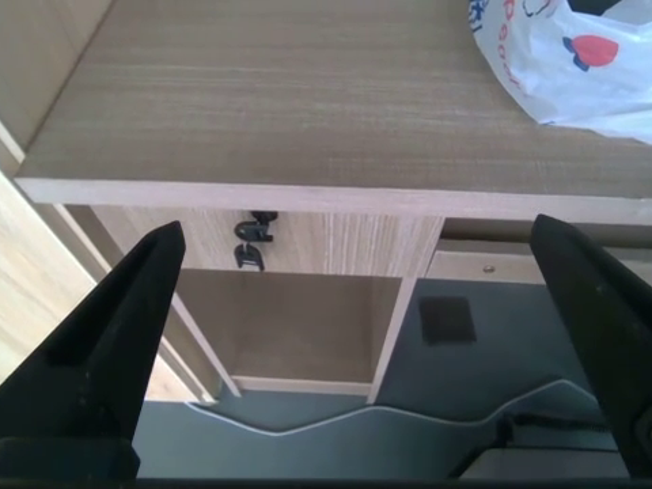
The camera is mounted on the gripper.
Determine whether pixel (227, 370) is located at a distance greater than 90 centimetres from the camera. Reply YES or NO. NO
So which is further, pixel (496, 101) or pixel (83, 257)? pixel (83, 257)
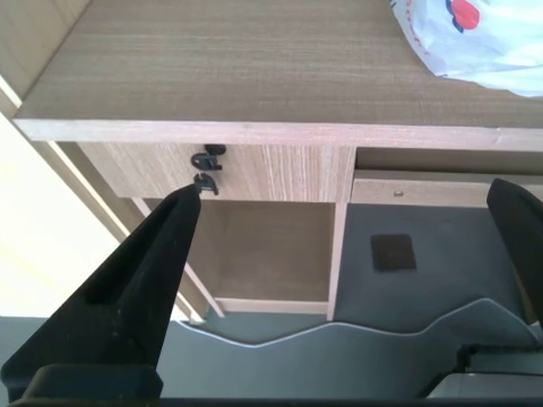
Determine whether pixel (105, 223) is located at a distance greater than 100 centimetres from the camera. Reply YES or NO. NO
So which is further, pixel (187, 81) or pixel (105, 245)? pixel (105, 245)
